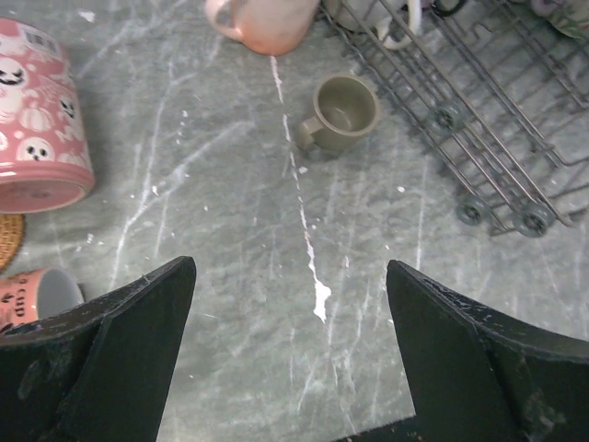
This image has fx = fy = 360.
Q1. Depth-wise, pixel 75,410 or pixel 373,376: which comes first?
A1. pixel 75,410

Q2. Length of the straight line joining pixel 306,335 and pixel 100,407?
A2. ~10.4 in

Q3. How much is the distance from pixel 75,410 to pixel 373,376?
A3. ~12.3 in

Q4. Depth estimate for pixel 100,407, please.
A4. ~3.2 in

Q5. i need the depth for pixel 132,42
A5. ~14.0 in

